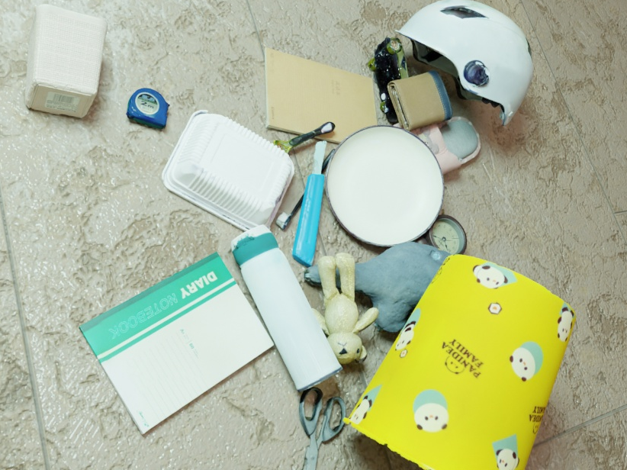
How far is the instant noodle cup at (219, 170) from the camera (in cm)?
98.6
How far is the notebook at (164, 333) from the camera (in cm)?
88.6
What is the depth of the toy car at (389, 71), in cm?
122.2
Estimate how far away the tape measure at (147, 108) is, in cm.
98.2
